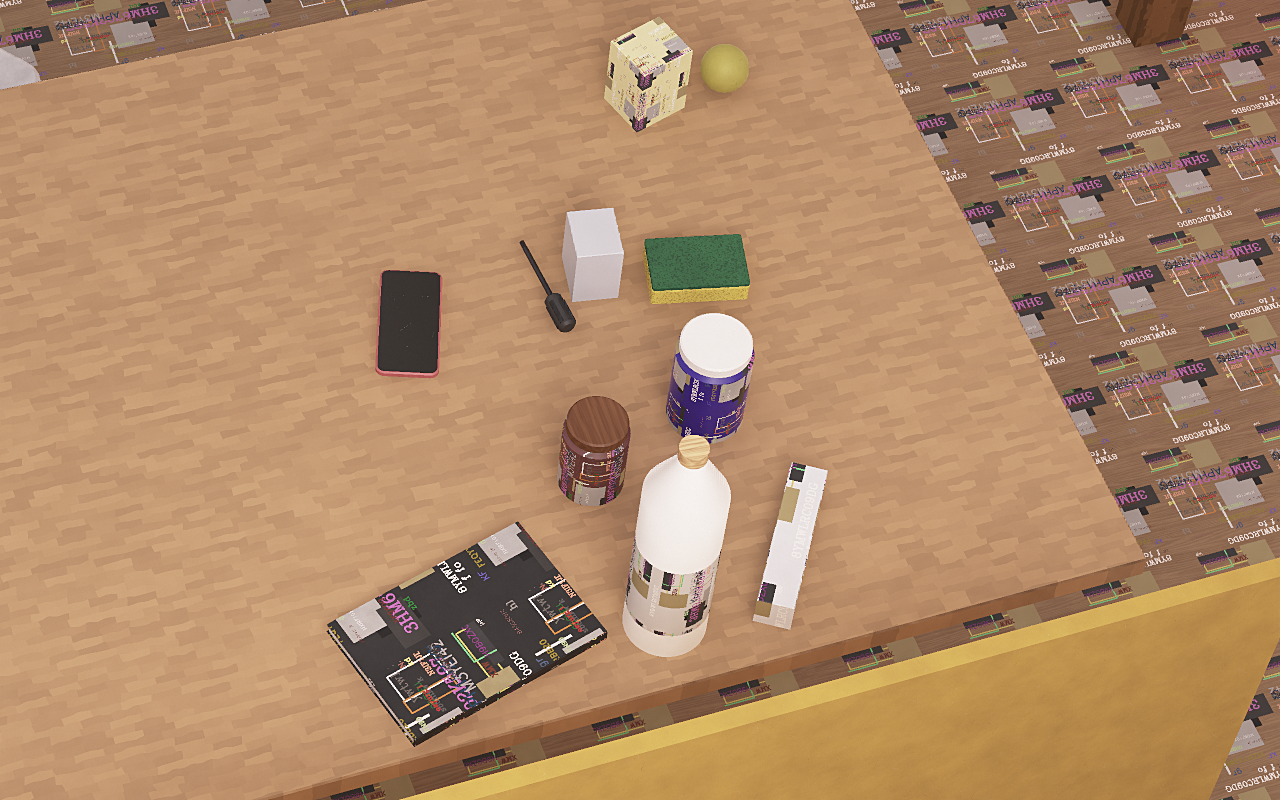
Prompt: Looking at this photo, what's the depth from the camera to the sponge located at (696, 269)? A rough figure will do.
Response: 3.8 m

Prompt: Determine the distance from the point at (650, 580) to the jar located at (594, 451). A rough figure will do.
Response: 0.2 m

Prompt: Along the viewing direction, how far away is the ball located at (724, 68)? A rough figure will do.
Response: 4.0 m

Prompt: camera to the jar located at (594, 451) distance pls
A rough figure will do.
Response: 3.6 m

